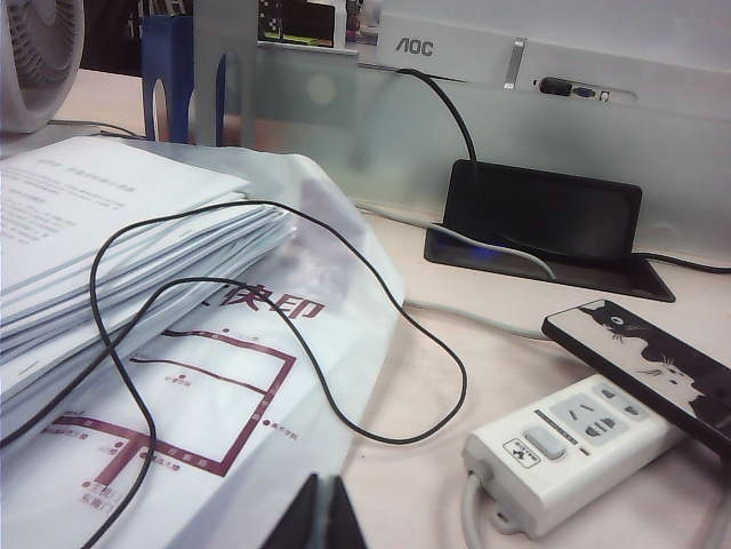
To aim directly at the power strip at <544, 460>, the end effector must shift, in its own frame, down.
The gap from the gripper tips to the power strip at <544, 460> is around 0.218 meters.
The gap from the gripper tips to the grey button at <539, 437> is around 0.229 meters.
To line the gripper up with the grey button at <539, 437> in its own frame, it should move 0.100 meters right and 0.142 meters down.
